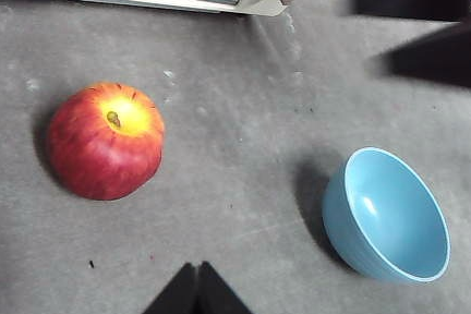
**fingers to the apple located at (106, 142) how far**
18.4 centimeters

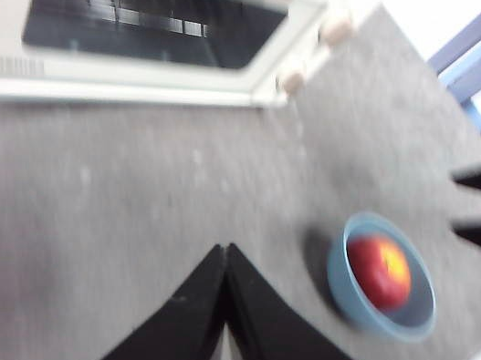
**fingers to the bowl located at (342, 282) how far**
31.8 centimeters

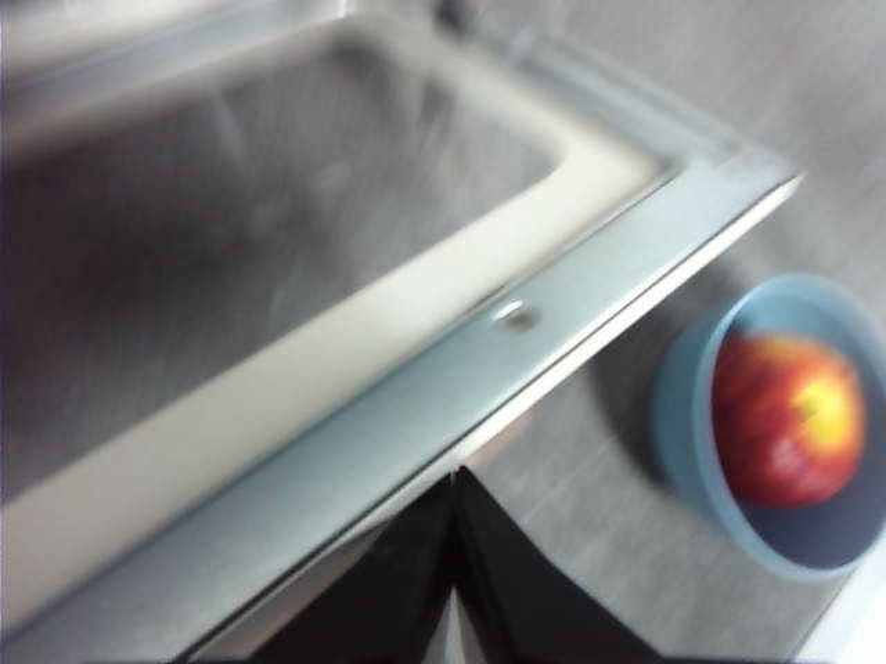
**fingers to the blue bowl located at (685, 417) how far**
16.2 centimeters

